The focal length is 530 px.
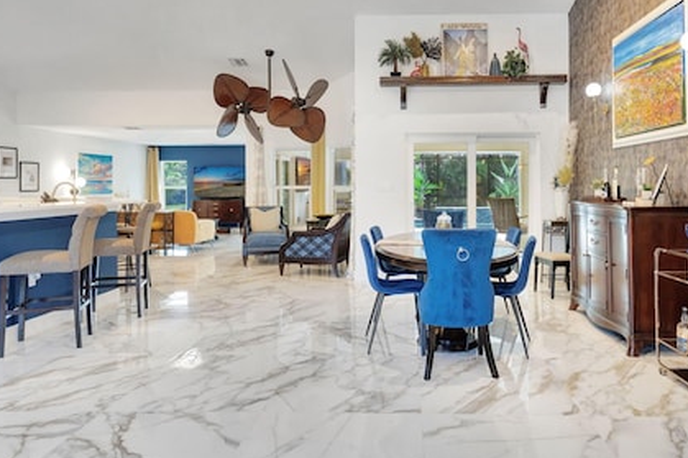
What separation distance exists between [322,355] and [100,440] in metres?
1.46

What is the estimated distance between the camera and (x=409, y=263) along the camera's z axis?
3388 millimetres

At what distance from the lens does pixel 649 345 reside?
3.59 metres

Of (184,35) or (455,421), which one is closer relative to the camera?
(455,421)

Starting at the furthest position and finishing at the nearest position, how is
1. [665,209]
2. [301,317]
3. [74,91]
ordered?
[74,91] > [301,317] > [665,209]

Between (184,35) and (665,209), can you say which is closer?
(665,209)

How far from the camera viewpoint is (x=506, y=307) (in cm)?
468

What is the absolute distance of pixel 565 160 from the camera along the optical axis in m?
5.47

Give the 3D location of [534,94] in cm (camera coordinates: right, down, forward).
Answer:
(218, -154, 571)

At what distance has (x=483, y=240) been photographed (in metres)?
3.01

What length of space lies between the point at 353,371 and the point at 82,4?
526 cm

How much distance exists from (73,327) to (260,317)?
1471 millimetres

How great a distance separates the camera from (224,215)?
45.3 feet

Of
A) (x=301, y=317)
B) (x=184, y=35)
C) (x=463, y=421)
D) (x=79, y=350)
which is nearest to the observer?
(x=463, y=421)

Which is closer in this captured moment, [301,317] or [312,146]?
[301,317]

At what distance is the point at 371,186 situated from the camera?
6012mm

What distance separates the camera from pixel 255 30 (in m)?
6.40

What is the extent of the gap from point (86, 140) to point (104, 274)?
7.11 meters

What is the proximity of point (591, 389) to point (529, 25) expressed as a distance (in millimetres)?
4258

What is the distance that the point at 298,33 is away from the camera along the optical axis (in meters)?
6.39

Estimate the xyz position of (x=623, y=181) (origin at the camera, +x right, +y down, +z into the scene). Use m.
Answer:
(2.46, -0.42, 4.38)

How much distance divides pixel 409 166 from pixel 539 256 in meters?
1.75

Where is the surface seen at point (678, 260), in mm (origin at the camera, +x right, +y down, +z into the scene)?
(2314, 217, 3435)
